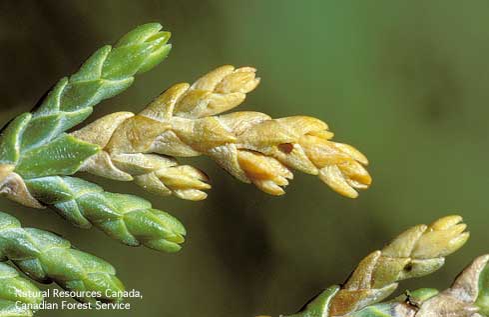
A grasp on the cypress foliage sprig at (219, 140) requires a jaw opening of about 0.2 in.
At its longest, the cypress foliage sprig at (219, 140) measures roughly 0.5 in.
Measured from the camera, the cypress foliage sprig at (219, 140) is 2.0 in away.
